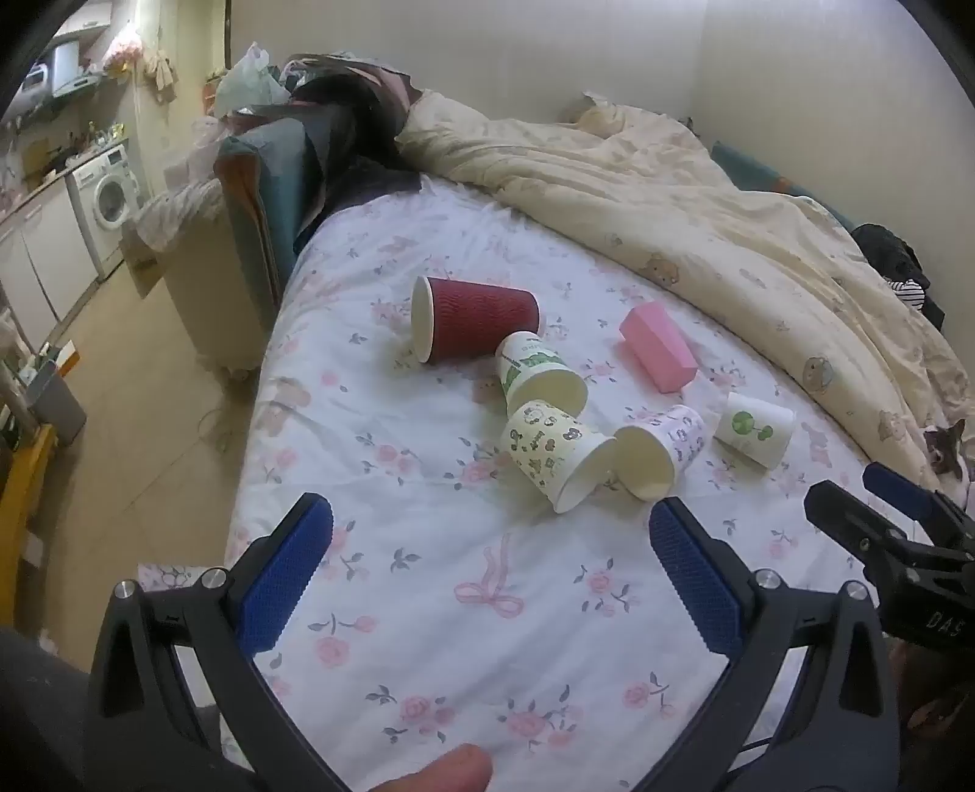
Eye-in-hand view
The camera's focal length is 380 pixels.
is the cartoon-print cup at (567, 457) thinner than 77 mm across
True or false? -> true
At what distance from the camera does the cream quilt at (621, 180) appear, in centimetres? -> 71.6 cm
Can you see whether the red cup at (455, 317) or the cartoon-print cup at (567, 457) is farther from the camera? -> the red cup
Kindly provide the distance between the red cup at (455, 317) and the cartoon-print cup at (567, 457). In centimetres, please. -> 16.7 cm
